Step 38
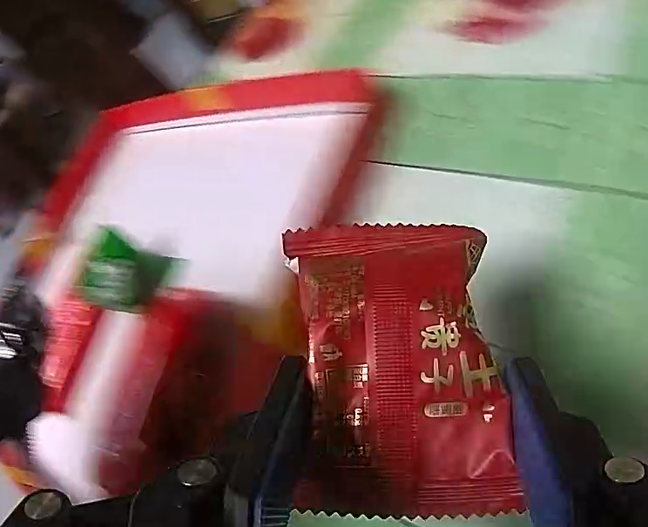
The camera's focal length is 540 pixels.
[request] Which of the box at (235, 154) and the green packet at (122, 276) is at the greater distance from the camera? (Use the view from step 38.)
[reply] the box
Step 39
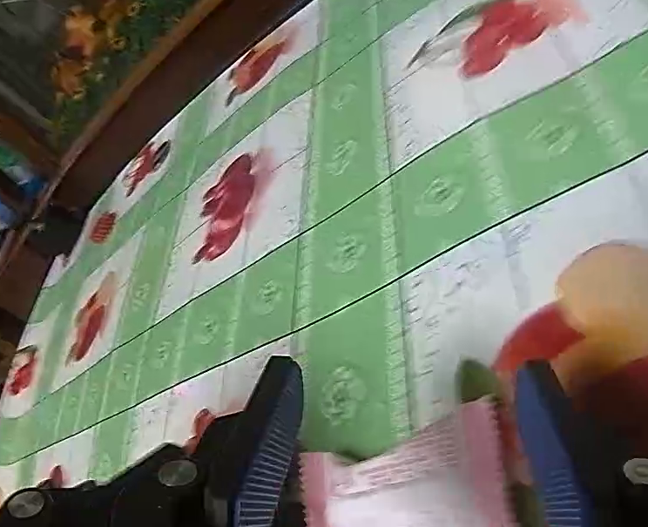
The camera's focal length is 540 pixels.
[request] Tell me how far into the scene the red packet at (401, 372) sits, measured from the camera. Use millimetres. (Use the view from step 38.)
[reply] 113 mm
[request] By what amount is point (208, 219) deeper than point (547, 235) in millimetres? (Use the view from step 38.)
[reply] 114 mm
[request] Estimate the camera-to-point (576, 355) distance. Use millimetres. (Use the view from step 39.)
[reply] 137 mm
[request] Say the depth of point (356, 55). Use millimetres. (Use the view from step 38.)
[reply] 318 mm
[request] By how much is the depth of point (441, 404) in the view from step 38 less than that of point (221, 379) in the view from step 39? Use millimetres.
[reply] 148 mm
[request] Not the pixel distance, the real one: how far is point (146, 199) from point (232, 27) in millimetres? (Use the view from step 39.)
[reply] 764 mm
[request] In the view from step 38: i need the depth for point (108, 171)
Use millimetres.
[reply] 403 mm
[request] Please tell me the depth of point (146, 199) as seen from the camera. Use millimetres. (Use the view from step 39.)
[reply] 498 mm
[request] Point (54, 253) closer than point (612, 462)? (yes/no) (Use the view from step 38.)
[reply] no
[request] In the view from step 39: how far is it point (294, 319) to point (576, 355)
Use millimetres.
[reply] 131 mm
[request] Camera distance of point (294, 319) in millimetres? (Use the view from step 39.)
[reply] 239 mm
